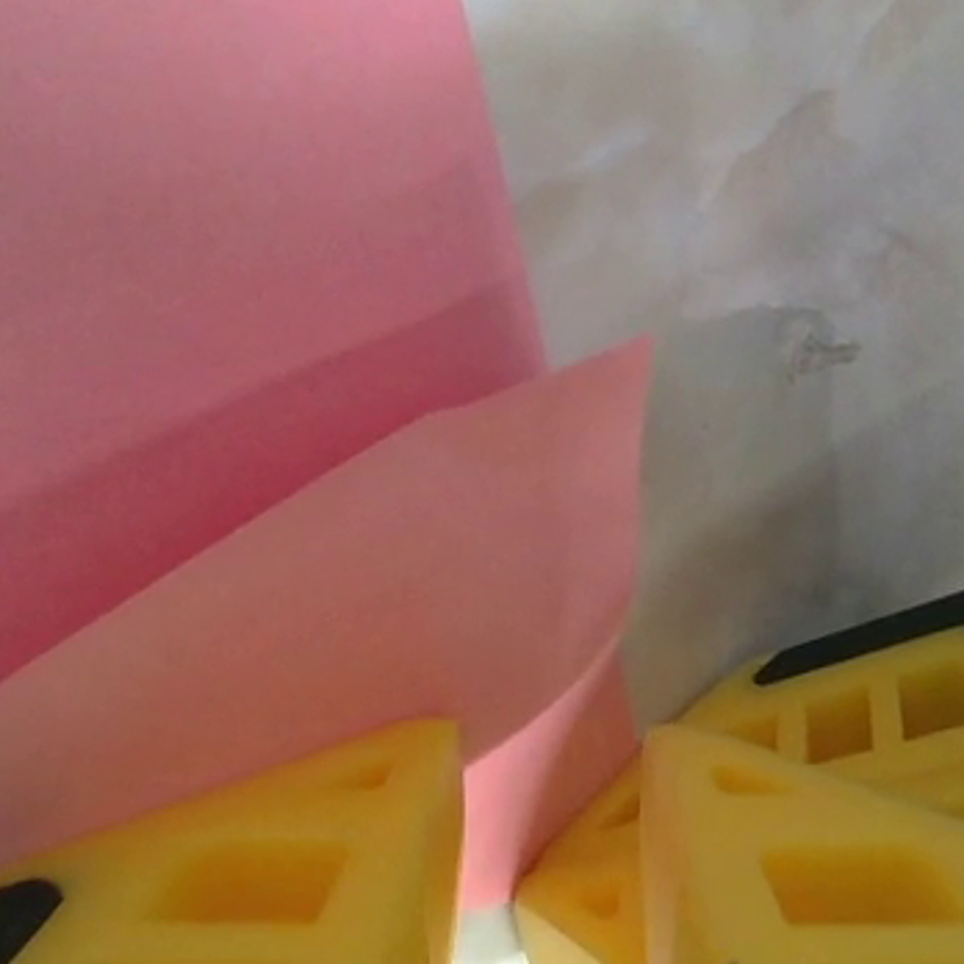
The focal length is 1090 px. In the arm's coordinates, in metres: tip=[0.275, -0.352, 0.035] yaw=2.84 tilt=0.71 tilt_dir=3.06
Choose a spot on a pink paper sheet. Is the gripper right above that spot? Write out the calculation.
Pink paper sheet: at (455, 572)
Going straight down, the gripper lands at: (473, 709)
Offset right in the image ≈ 0.000 m
Offset up in the image ≈ 0.015 m
Image right, in the arm's axes = (cos(yaw), sin(yaw)) = (cos(2.84), sin(2.84)) = (-0.955, 0.297)
Image up, in the arm's axes = (-sin(yaw), cos(yaw)) = (-0.297, -0.955)
Move = offset right × image right + offset up × image up = 0.000 × (-0.955, 0.297) + 0.015 × (-0.297, -0.955) = (-0.004, -0.014) m
Goal = tip + move = (0.275, -0.352) + (-0.004, -0.014) = (0.271, -0.366) m
Length of the move = √((-0.004)² + (-0.014)²) = 0.015 m
Lined up (within 0.02 m)? 0.015 < 0.02, so yes
